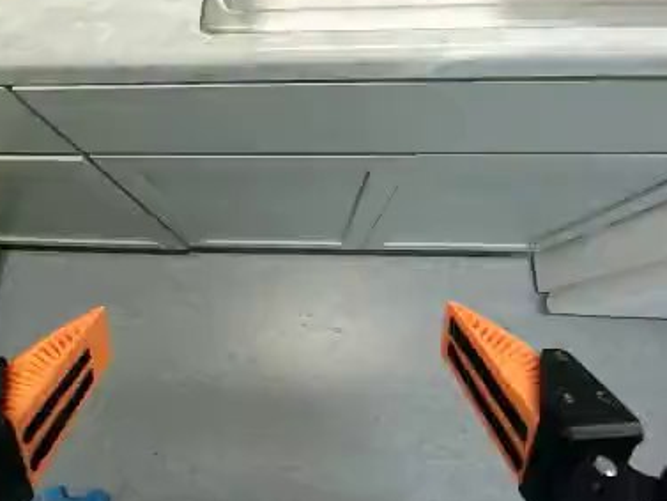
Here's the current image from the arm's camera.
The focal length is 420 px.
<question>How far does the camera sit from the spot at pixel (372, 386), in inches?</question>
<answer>Around 43.6 inches.</answer>
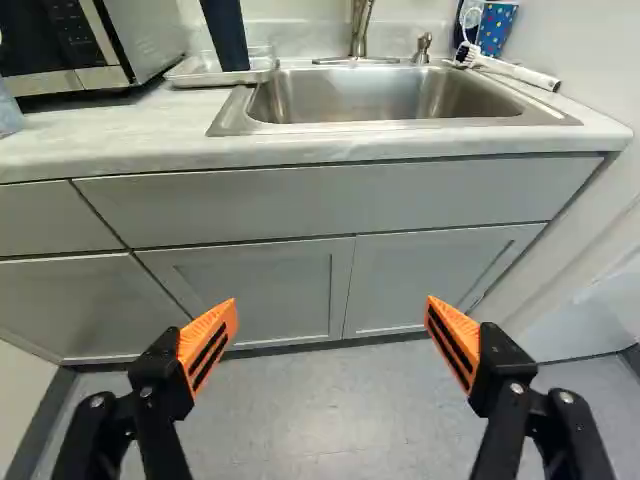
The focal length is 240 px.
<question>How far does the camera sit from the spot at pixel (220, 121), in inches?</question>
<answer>Around 15.2 inches.</answer>
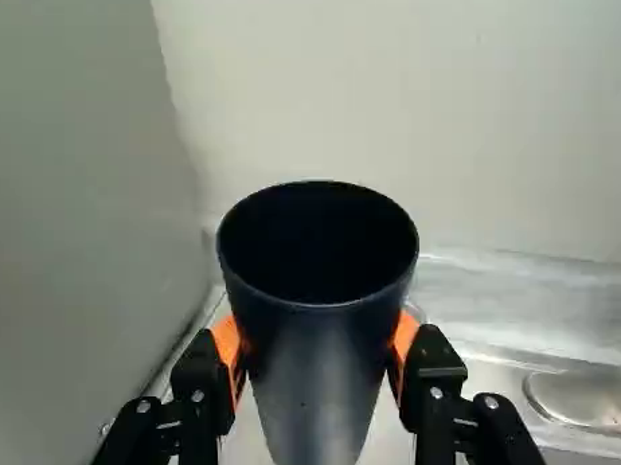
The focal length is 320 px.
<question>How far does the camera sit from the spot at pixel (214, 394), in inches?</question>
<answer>Around 4.8 inches.</answer>
